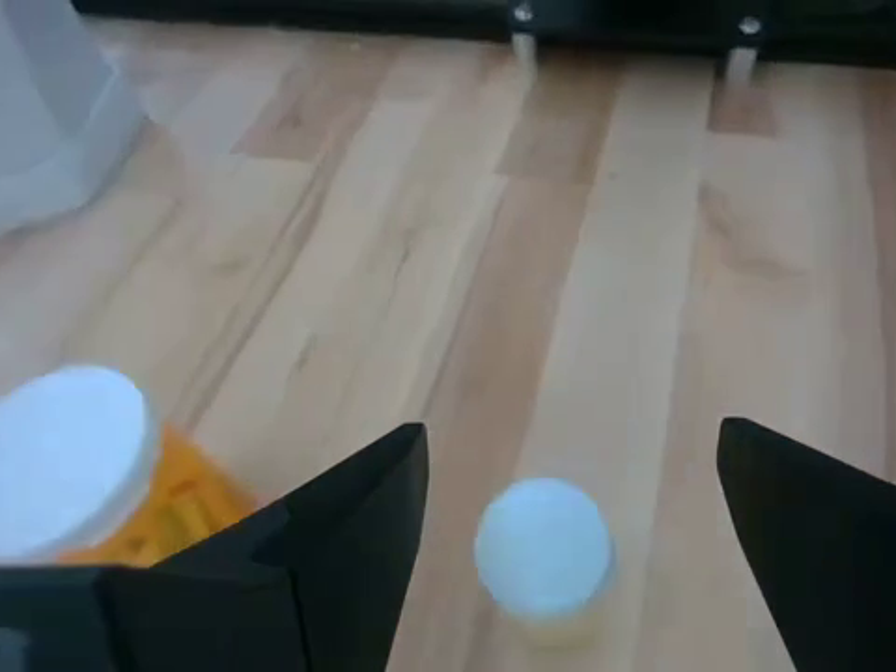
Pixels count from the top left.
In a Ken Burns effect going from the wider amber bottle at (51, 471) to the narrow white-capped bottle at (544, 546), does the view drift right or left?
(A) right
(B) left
A
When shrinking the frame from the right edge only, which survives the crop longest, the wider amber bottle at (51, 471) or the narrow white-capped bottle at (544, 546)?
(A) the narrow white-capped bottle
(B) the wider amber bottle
B
